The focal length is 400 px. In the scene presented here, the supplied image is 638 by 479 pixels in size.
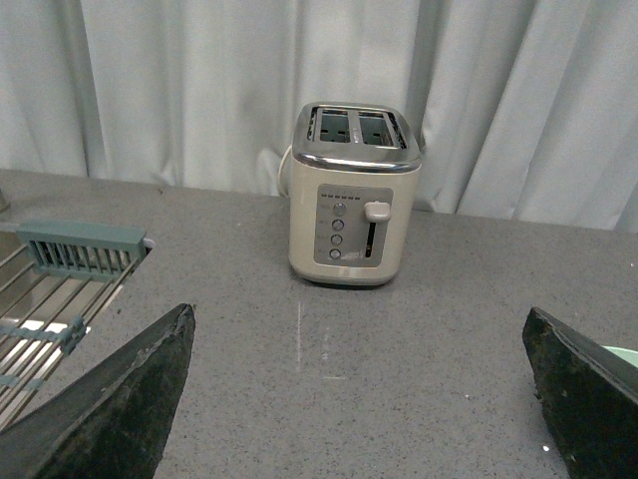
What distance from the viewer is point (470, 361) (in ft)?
1.45

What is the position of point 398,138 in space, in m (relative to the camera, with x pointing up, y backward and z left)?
(0.134, -0.498, -0.100)

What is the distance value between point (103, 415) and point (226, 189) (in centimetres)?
72.8

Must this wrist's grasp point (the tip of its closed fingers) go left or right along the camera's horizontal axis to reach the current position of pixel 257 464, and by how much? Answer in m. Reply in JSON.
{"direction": "left", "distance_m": 0.062}

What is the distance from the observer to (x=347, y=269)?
0.50m

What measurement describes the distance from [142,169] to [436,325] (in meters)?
0.60

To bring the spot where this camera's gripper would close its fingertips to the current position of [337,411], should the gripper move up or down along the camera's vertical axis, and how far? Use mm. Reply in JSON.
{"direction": "down", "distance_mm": 140}

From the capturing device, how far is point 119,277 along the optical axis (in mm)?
589

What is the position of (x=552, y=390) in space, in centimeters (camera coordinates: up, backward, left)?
(-3.2, -8.7, -5.2)

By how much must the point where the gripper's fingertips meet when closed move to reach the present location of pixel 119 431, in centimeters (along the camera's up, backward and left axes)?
(-1.4, 3.3, 4.5)

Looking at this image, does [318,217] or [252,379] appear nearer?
[252,379]

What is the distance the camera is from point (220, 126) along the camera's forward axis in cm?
70.3

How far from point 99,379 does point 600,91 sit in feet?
2.43

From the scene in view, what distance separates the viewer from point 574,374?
0.08 metres

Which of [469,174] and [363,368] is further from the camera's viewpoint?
[469,174]

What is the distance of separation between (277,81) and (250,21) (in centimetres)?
9.7

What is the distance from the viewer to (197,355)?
1.395 feet

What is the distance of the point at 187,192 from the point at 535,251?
2.040 ft

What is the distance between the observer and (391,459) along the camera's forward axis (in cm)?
34.3

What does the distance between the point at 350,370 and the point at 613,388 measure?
1.202 feet

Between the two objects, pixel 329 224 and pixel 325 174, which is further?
pixel 329 224

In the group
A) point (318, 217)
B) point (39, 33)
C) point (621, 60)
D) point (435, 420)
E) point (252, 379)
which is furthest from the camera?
point (39, 33)

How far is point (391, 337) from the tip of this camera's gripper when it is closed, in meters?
0.38

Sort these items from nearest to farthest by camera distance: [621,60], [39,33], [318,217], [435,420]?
[435,420], [318,217], [621,60], [39,33]

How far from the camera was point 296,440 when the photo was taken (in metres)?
0.35

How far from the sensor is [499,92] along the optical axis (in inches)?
24.08

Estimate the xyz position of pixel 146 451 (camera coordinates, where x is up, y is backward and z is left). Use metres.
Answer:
(-0.041, -0.078, 0.034)
